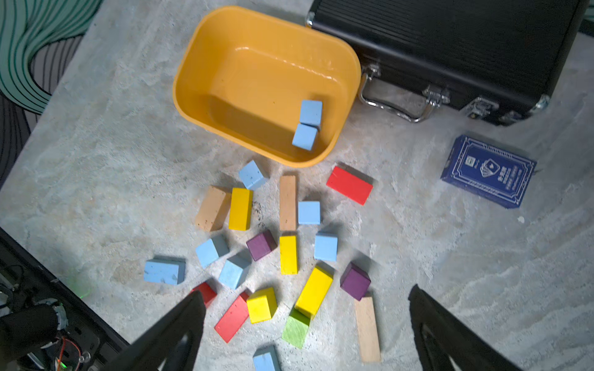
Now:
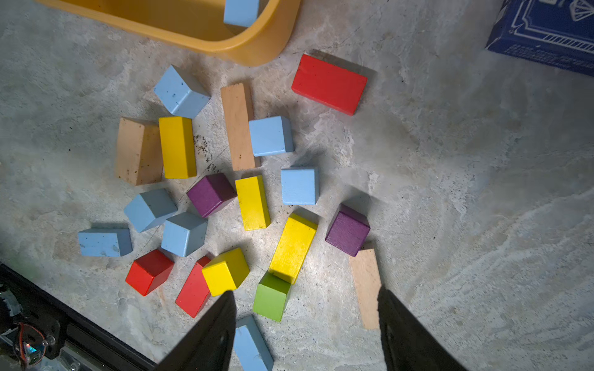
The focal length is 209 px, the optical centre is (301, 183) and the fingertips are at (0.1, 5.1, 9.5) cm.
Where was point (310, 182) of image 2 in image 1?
[334, 246]
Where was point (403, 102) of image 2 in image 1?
[394, 201]
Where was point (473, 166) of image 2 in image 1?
[436, 247]
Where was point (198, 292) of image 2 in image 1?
[236, 321]
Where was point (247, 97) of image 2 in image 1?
[296, 184]
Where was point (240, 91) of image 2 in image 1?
[293, 180]
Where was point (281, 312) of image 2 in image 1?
[302, 342]
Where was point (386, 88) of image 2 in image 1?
[383, 191]
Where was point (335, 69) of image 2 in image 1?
[354, 177]
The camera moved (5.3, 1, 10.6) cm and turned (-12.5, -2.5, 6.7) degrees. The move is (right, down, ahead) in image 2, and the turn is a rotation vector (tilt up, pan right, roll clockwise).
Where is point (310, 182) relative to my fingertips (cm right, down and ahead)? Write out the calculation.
In image 1: (334, 246)
Lens distortion: small
Corrected for the turn = (334, 246) rotated by (12.5, 2.5, -6.7) degrees = (346, 194)
Shift in x = 346 - 310 = 36 px
Pixels from centre = 346 - 301 = 45 px
Depth = (focal length * move right - pixels from centre * move ahead) / shift = (209 * 5.3 - 45 * 10.6) / 36 = (1107.7 - 477) / 36 = 630.7 / 36 = 17.5 cm
Right of the camera = (x - centre x) * depth / focal length = (310 - 301) * 17.5 / 209 = 0.8 cm
Down from the camera = (y - centre y) * depth / focal length = (182 - 183) * 17.5 / 209 = -0.1 cm
From the fingertips = (right, down, depth) - fingertips = (0.8, -0.1, 17.5) - (0.1, 5.1, 9.5) = (0.7, -5.2, 8.0) cm
Between the fingers? no
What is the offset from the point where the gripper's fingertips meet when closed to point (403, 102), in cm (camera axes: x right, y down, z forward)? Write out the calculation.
In image 1: (394, 201)
Lens distortion: small, but non-square pixels can throw off triangulation
Depth by eye ~ 18.3 cm
Right of the camera ~ 8.9 cm
Down from the camera ~ -6.6 cm
From the fingertips = (right, down, depth) - fingertips = (8.9, -6.6, 18.3) - (0.1, 5.1, 9.5) = (8.8, -11.7, 8.8) cm
Between the fingers? no
